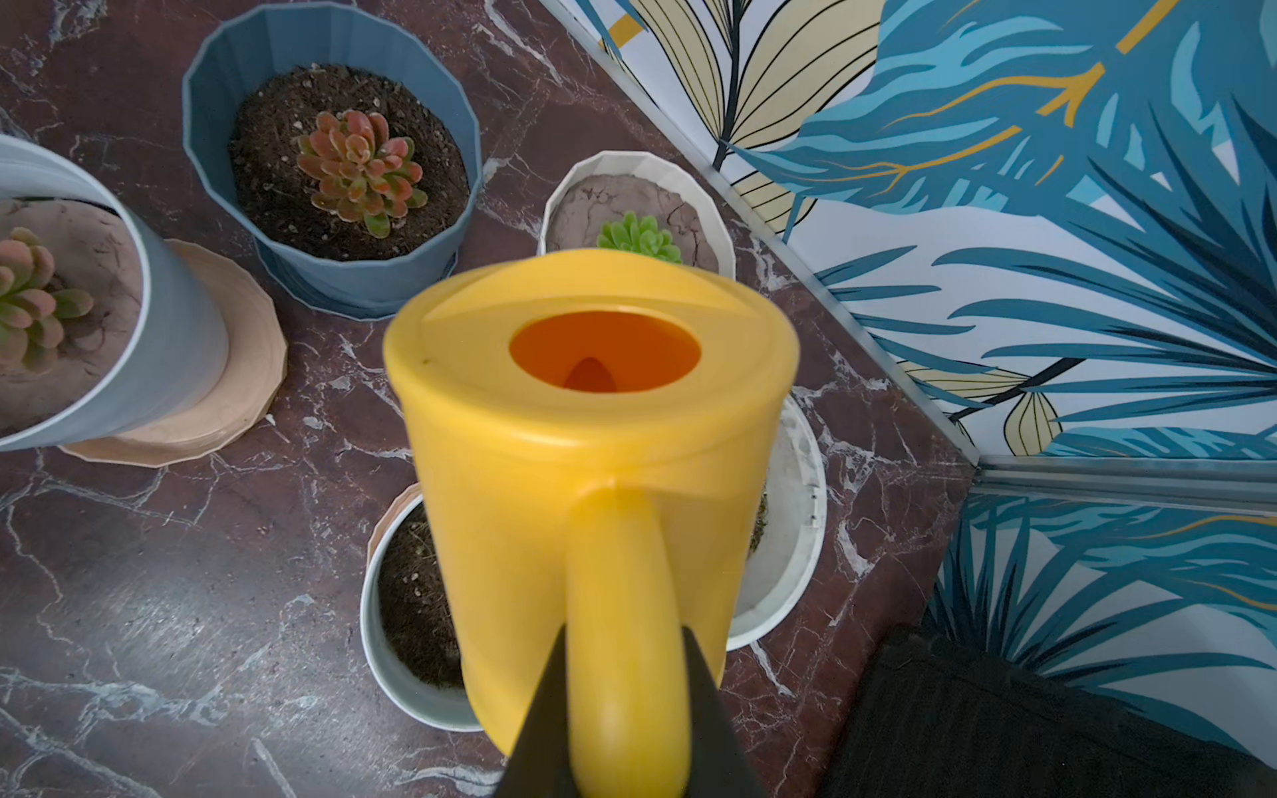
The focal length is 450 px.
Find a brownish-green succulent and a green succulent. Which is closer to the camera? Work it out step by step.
Brownish-green succulent: at (361, 164), depth ≈ 24.9 cm
Green succulent: at (636, 234), depth ≈ 29.0 cm
Depths: 24.9 < 29.0
Answer: brownish-green succulent
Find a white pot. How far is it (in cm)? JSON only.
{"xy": [614, 161], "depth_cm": 29.6}
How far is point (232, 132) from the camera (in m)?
0.244
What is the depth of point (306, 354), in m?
0.327
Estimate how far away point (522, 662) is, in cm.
10.2
